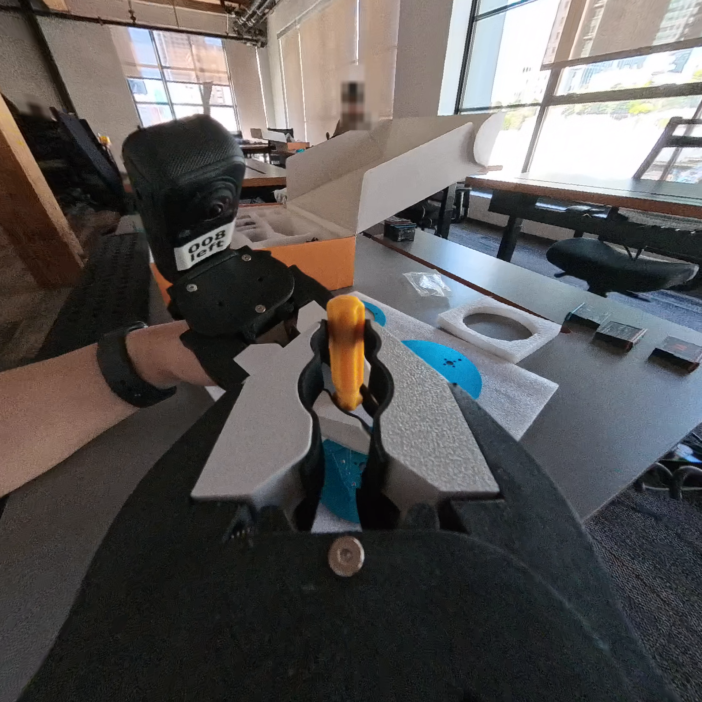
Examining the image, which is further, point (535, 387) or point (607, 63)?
point (607, 63)

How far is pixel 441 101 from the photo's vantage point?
3.62 meters

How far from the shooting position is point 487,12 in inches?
124.57

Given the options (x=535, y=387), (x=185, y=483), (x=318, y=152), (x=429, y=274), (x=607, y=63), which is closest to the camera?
(x=185, y=483)

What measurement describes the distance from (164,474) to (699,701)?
3.818ft

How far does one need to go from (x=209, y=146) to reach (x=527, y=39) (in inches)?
178.30

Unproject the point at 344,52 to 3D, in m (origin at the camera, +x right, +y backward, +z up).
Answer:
(-0.101, -4.933, 4.994)

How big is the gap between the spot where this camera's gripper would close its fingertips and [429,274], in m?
0.42

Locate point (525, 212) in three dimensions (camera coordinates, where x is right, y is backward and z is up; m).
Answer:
(0.775, -1.308, 0.616)

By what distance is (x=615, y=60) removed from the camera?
244.8 cm

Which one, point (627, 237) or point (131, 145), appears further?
point (627, 237)

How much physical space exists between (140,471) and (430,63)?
5015 mm

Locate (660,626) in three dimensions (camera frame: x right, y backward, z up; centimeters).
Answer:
(72.9, -69.3, -64.9)

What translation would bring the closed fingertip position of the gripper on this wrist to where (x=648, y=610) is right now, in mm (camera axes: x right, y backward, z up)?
(727, -565, -646)

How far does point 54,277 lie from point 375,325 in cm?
294.8

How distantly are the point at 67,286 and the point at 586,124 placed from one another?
4611 mm

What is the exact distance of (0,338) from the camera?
1.63m

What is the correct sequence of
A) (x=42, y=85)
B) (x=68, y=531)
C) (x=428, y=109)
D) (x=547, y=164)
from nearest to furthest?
(x=68, y=531), (x=547, y=164), (x=428, y=109), (x=42, y=85)

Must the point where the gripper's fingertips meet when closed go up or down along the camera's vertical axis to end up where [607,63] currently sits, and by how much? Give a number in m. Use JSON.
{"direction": "up", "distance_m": 2.433}

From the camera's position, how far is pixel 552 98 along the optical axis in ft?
9.49

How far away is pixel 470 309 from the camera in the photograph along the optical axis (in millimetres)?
426

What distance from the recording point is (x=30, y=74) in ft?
15.51

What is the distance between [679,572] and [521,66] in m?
4.32

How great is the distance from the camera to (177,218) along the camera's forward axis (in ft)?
0.41

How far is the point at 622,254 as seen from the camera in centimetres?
140.6

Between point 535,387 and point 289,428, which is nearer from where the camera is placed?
point 289,428

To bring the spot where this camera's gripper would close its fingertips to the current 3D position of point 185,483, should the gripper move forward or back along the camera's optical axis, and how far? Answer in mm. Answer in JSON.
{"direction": "back", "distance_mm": 87}
